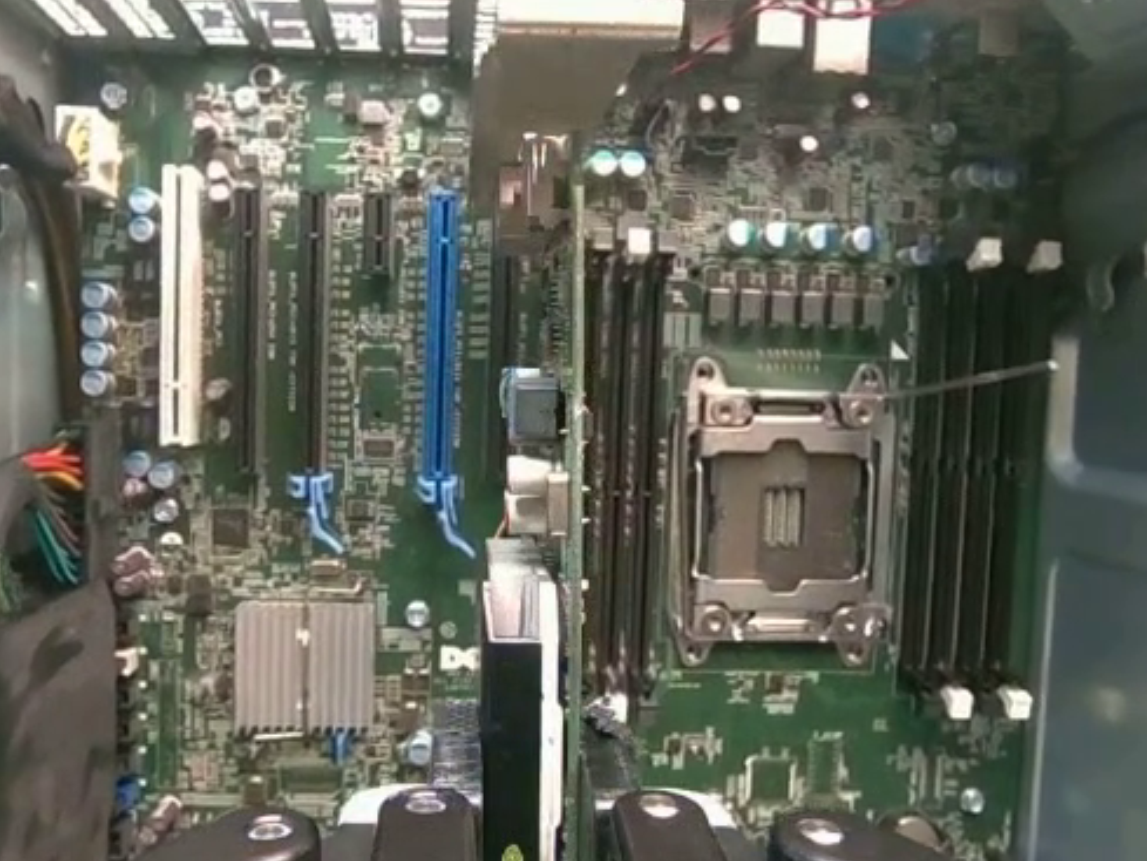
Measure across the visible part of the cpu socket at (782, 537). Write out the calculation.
True span ≈ 8.4 cm
Opposite edges: (781, 640), (784, 389)
Apparent span = √((784 − 781)² + (640 − 389)²) = 251 px
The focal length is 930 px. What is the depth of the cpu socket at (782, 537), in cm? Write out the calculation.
Distance = focal length × true span / apparent span = 930 × 8.4 / 251 = 31.1 cm
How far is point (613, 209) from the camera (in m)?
0.30
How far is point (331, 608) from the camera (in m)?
0.30
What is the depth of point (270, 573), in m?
0.30
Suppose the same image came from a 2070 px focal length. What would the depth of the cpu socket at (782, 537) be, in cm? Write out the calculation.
Distance = focal length × true span / apparent span = 2070 × 8.4 / 251 = 69.3 cm
